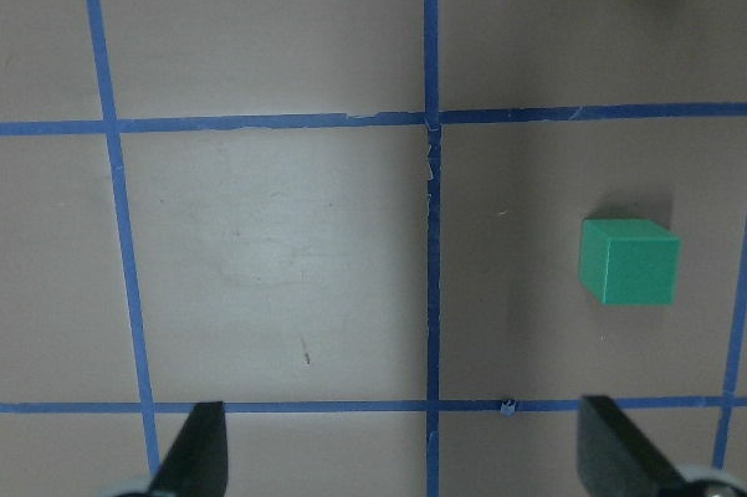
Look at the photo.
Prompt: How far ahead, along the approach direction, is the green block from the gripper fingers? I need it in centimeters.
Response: 23.3 centimetres

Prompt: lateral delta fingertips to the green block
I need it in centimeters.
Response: 17.3 centimetres right

